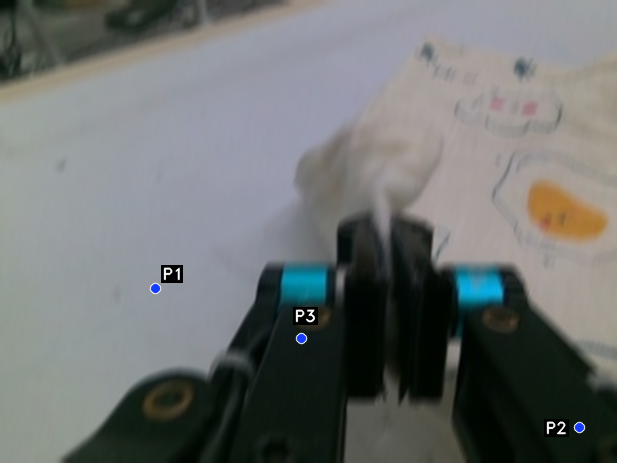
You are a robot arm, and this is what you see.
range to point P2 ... 0.048 m
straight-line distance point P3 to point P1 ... 0.127 m
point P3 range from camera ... 0.066 m
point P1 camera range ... 0.177 m
